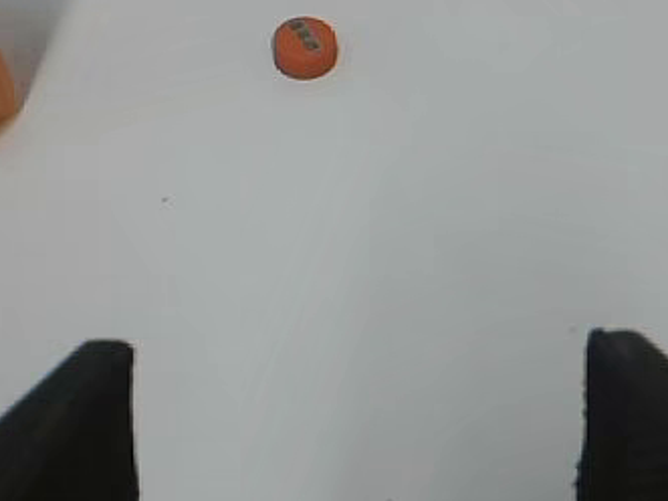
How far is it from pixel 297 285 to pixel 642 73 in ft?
0.648

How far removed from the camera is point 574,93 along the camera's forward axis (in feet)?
1.475

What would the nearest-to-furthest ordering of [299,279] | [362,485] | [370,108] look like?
[362,485] → [299,279] → [370,108]

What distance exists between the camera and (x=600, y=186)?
0.421 m

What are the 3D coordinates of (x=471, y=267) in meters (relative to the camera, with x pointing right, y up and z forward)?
(0.055, -0.007, 0.398)

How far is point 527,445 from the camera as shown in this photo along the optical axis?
14.06 inches

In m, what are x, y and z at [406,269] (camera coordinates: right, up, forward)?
(0.029, -0.008, 0.397)

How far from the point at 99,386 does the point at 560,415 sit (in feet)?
0.928

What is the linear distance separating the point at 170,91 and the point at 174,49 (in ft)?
0.088

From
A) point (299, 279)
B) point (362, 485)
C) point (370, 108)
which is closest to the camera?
point (362, 485)

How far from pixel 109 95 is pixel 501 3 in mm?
194

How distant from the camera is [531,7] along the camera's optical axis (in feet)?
1.578

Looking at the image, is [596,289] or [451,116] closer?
[596,289]

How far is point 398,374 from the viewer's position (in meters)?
0.372

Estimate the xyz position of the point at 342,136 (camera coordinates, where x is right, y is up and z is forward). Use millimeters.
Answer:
(4, 50, 435)

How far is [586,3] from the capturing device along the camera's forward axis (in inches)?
19.04

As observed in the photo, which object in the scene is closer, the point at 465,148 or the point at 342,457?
the point at 342,457

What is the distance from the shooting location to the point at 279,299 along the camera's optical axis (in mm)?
389

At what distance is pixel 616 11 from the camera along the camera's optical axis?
18.90 inches

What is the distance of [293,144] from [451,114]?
0.073 metres

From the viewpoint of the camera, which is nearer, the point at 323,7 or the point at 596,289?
the point at 596,289

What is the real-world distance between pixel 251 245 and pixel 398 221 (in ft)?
0.202

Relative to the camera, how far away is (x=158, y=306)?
15.21 inches
